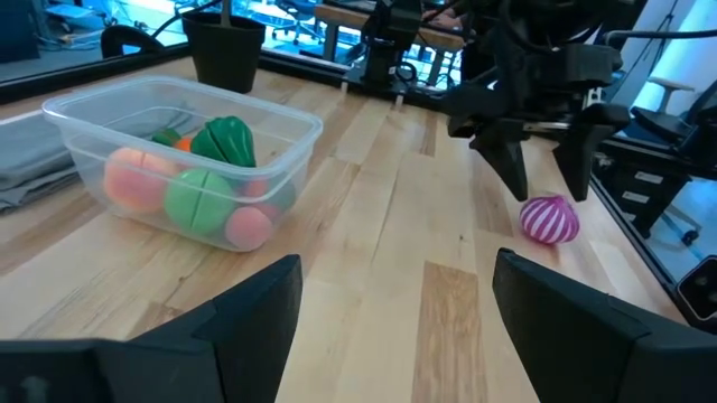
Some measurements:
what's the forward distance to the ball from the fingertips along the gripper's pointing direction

9.2 inches in the pointing direction.

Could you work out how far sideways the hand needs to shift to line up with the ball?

6.8 inches to the right.

